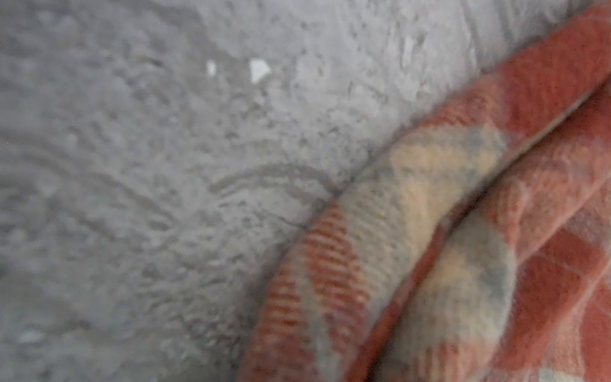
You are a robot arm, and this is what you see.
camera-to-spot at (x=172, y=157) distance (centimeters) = 5.9
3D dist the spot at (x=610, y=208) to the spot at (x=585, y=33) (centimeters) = 6.5
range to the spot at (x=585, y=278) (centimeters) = 12.0
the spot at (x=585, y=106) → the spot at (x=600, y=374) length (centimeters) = 14.5
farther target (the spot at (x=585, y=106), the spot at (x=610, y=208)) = spot at (x=610, y=208)
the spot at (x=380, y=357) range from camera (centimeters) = 7.4
